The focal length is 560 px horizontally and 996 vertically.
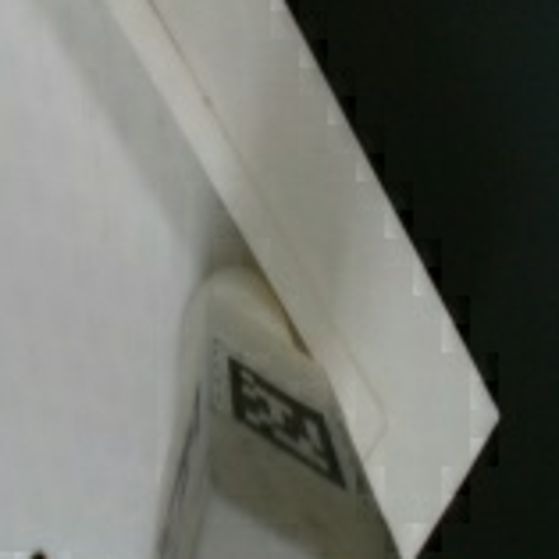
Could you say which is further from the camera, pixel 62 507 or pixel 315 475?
pixel 62 507

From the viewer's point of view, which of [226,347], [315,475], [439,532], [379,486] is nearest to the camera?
[315,475]

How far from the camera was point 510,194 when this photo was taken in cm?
16.6

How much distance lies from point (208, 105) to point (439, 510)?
0.082m

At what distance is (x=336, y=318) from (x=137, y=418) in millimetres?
62

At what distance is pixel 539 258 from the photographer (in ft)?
0.558

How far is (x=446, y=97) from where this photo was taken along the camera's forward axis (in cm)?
16.1

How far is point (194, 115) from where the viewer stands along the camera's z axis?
4.94 inches

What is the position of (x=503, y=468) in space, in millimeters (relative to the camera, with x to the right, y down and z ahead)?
(69, 33, 178)

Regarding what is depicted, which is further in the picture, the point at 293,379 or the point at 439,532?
the point at 439,532

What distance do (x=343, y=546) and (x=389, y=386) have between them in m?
0.066

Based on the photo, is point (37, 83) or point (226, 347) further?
point (37, 83)

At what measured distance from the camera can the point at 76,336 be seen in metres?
0.155

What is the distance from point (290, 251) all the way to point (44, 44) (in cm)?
7.2

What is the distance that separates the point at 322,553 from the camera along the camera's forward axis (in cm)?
7.2

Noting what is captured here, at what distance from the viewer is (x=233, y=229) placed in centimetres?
15.6

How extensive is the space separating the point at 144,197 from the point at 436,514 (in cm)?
9.0

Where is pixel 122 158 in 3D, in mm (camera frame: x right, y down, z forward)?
(-42, -18, 150)

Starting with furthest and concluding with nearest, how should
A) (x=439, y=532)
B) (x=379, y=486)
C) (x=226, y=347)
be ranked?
(x=439, y=532)
(x=379, y=486)
(x=226, y=347)

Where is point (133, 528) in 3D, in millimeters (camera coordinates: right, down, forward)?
(-43, 42, 164)

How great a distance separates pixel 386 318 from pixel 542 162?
0.204 feet

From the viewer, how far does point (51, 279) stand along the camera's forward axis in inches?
6.00

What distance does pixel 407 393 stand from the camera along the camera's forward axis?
14.0cm
